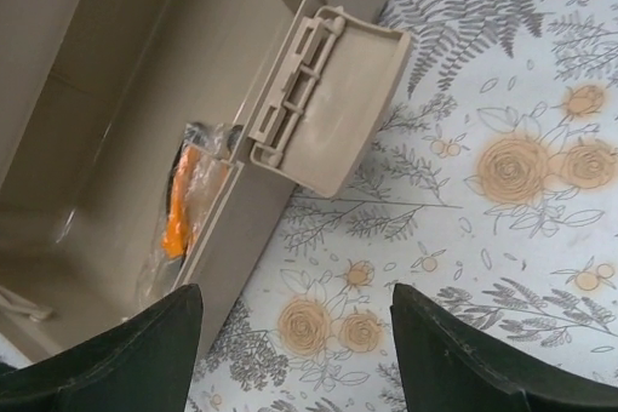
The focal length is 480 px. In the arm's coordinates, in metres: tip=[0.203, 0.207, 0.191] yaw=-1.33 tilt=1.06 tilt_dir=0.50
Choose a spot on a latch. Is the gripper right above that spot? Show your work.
Latch: pixel (301, 72)
Going straight down, the gripper lands at: (411, 297)
Gap right in the image ≈ -0.031 m
Gap up in the image ≈ 0.114 m
Image right, in the arm's axes = (cos(yaw), sin(yaw)) = (cos(-1.33), sin(-1.33)) = (0.238, -0.971)
Image up, in the arm's axes = (-sin(yaw), cos(yaw)) = (0.971, 0.238)
Move = gap right × image right + gap up × image up = -0.031 × (0.238, -0.971) + 0.114 × (0.971, 0.238) = (0.103, 0.057) m
Target = tip + move = (0.203, 0.207) + (0.103, 0.057) = (0.306, 0.264) m
Distance to move = √(0.103² + 0.057²) = 0.118 m
Lined up (within 0.02 m)? 0.118 ≥ 0.02, so no
